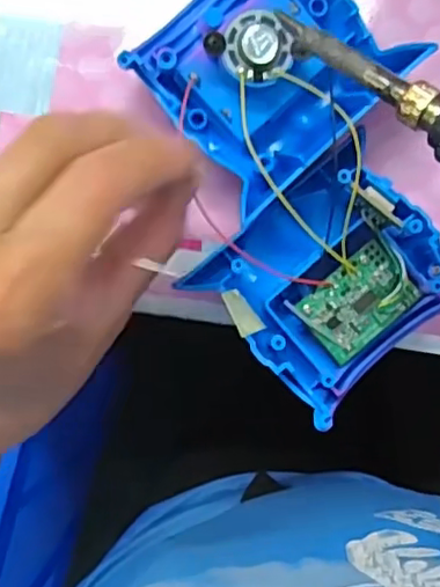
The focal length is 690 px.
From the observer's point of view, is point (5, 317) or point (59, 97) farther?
point (59, 97)

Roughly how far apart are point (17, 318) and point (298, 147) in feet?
0.477

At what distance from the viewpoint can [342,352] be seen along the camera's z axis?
10.70 inches

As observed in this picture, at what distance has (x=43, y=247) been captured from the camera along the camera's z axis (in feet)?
0.620

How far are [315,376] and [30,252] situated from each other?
4.95 inches

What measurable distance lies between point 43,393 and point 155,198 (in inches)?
2.93

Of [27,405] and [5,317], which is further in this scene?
[27,405]

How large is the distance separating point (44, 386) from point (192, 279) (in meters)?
0.075

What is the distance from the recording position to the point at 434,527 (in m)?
0.314

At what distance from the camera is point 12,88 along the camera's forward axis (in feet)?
0.969

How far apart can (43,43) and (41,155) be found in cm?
11.7

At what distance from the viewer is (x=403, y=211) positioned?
0.855 ft

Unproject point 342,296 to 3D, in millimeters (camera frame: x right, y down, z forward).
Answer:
(48, 1, 273)

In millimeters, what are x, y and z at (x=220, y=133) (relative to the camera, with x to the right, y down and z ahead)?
(0, -64, 277)

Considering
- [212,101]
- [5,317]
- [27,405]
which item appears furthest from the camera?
[212,101]

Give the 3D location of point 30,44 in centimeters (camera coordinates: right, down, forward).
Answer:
(-7.9, -10.5, 29.5)

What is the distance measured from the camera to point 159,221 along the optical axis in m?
0.239

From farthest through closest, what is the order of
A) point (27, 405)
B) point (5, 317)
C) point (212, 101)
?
point (212, 101), point (27, 405), point (5, 317)

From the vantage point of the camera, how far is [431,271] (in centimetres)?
26.9

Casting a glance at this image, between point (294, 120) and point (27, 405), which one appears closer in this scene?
point (27, 405)

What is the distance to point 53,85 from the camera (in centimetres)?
29.5

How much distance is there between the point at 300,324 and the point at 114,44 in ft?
0.467

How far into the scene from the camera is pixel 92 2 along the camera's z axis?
0.296 meters
